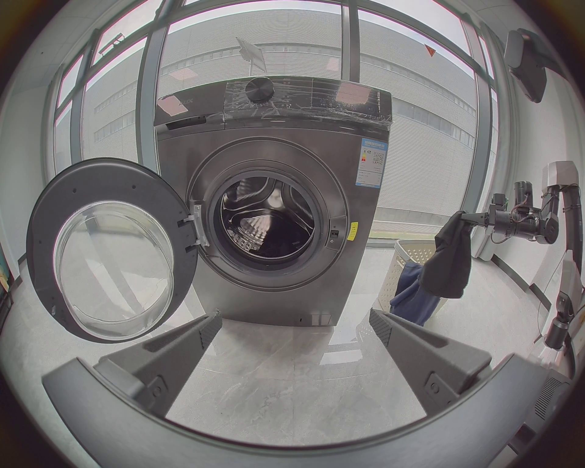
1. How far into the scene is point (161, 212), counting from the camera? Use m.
0.301 m.
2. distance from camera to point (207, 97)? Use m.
0.260 m.
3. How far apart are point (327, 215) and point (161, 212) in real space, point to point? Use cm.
40.8 cm.
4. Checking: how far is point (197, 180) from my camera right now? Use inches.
14.3 in.
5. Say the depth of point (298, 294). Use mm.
525 mm.
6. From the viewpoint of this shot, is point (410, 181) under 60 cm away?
No.
